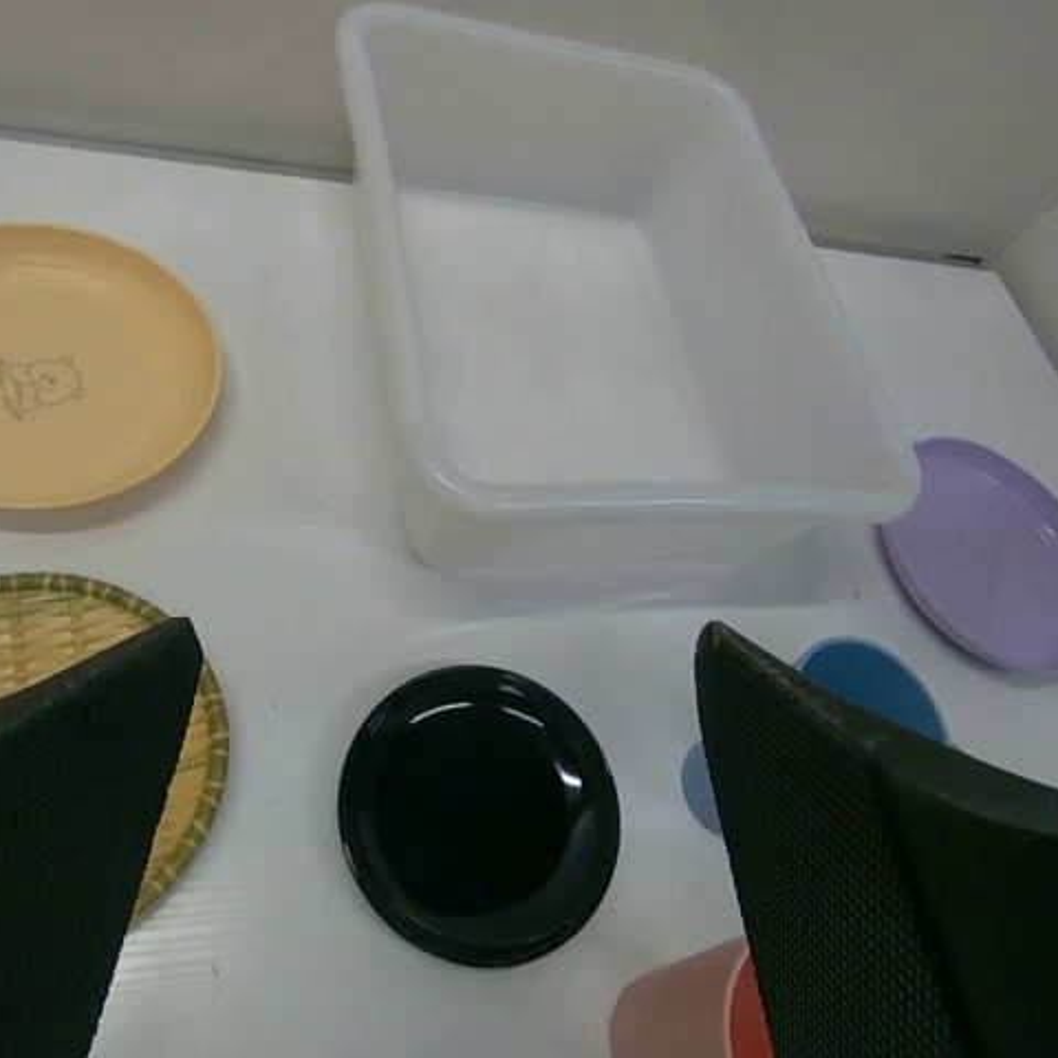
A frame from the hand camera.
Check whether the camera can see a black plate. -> Yes.
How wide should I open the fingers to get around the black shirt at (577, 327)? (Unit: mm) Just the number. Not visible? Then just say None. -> None
